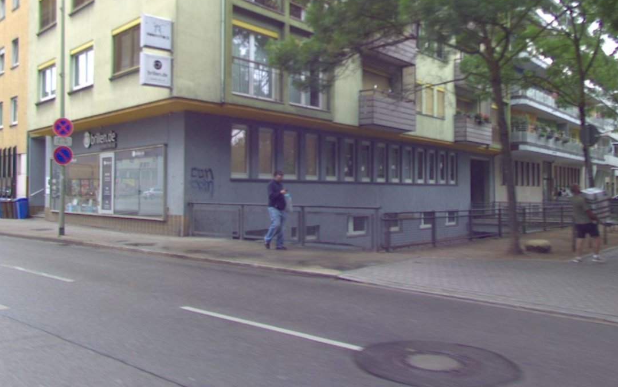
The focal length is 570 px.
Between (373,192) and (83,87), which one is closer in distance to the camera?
(83,87)

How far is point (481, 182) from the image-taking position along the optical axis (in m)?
37.1

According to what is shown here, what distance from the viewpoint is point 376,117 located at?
72.5 feet

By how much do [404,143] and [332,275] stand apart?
8.03 meters

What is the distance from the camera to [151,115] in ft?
57.3

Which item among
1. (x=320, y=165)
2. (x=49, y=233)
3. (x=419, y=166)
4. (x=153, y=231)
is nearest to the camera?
(x=153, y=231)

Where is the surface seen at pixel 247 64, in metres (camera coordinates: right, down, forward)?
(-1.90, -3.91, 17.55)

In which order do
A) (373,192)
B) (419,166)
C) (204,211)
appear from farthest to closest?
1. (419,166)
2. (373,192)
3. (204,211)

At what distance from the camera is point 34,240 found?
17.2 m

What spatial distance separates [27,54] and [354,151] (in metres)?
16.5

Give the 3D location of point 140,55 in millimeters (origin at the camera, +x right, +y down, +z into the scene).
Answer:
(-5127, -4083, 17116)

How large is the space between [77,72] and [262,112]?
814 centimetres

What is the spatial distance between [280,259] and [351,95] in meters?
10.4

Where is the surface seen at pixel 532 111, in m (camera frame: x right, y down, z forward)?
(15.20, -5.44, 39.27)

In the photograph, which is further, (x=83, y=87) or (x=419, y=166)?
(x=419, y=166)

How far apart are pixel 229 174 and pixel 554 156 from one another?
31.1 metres

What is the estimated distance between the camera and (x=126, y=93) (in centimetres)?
1722

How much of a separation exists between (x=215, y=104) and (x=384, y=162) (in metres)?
11.8

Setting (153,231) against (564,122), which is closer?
(153,231)

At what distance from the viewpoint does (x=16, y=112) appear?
1108 inches

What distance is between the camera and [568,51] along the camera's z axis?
904 inches

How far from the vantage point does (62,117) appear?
69.1ft

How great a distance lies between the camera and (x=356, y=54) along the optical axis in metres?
14.6
